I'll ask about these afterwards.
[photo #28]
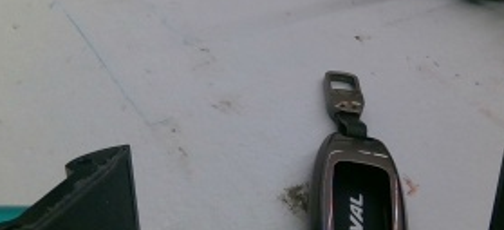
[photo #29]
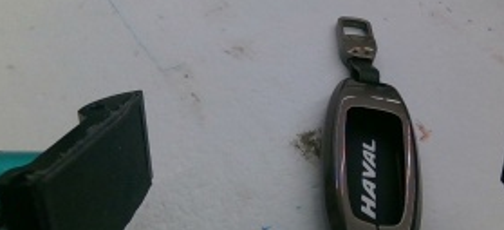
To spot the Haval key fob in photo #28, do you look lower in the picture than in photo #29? Yes
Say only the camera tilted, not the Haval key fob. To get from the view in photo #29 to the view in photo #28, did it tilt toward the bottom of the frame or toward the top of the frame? Toward the top of the frame
